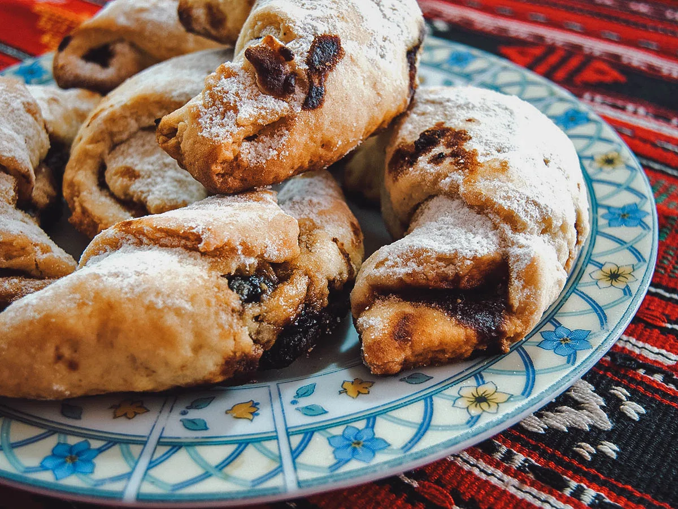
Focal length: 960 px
(1) Quick check: how far is the pastry at (469, 229) from pixel (476, 224) (inches)?
Solution: 0.1 in
(2) Find the real distance, not the image one, between pixel (574, 318) and pixel (330, 409).
1. 1.6 in
2. 0.9 in
3. 2.9 in
4. 0.5 in
Solution: 3.
(3) Give me the range from the camera to pixel (152, 165).
1. 11.2 in
2. 5.6 in
Solution: 1.
